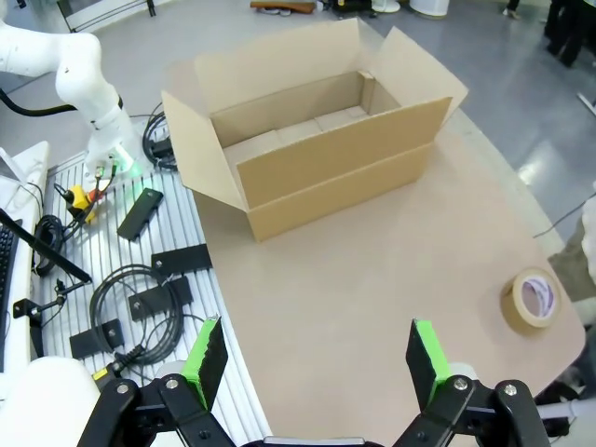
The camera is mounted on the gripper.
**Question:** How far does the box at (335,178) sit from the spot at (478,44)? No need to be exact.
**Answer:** 3.0 m.

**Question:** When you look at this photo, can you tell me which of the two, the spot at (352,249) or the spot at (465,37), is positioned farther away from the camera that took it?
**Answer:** The spot at (465,37).

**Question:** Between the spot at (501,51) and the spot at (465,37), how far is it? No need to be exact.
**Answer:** 0.4 m.

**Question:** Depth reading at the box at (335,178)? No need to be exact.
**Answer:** 0.5 m.

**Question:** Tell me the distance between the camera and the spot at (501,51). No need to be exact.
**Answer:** 2.4 m.

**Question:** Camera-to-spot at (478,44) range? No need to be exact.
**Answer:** 2.5 m.

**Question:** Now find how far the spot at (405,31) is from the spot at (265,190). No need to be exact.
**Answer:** 2.9 m.

